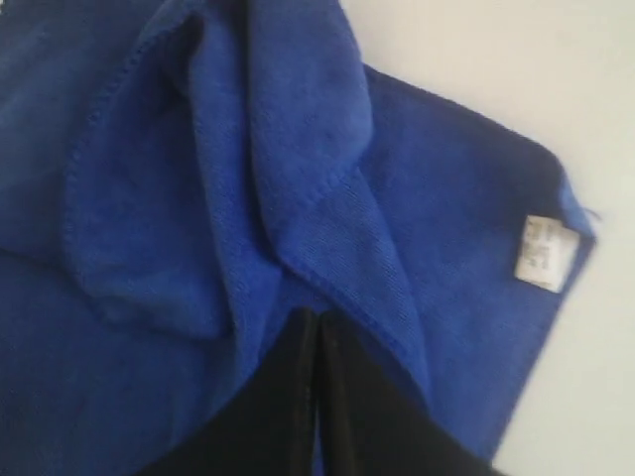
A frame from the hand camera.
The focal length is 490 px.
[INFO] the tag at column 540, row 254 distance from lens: 0.196 m
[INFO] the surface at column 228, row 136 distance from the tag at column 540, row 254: 0.132 m
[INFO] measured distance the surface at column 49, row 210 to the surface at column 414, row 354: 0.166 m
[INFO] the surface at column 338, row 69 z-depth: 0.191 m
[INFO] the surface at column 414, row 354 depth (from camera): 0.189 m
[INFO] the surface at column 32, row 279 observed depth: 0.218 m
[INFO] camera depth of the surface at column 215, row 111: 0.190 m
